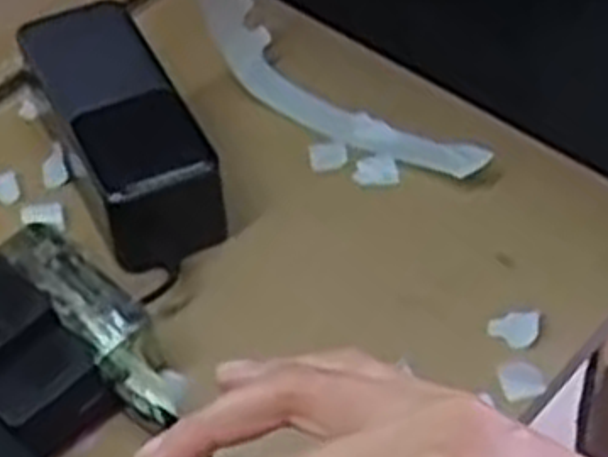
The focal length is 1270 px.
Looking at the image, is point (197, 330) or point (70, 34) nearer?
point (197, 330)

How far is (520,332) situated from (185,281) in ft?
0.495

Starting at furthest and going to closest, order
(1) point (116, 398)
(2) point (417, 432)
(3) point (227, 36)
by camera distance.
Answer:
1. (3) point (227, 36)
2. (1) point (116, 398)
3. (2) point (417, 432)

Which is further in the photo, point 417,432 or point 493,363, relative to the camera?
point 493,363

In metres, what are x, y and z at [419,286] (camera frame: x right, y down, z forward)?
(0.052, 0.027, 0.575)

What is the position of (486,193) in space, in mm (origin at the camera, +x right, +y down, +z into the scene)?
(87, -17, 602)

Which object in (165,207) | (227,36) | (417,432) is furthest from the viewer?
(227,36)

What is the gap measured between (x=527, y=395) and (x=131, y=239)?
0.618 feet

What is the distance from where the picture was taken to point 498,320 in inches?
21.67

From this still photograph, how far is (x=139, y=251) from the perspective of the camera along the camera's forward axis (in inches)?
22.48

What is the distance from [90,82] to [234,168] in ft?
0.249

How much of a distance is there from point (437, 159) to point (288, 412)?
0.275m

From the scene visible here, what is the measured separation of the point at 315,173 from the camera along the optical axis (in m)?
0.619

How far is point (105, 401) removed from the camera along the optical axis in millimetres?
514

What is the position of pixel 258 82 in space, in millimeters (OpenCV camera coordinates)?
(-23, -74, 652)

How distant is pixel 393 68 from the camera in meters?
0.669

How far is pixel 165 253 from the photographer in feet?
1.860

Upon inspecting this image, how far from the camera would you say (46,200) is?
0.616 metres

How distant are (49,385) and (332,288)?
0.136 meters

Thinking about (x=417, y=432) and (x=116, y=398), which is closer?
(x=417, y=432)

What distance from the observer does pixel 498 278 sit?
0.573 metres

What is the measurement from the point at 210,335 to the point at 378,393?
0.707 feet

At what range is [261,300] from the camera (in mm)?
571
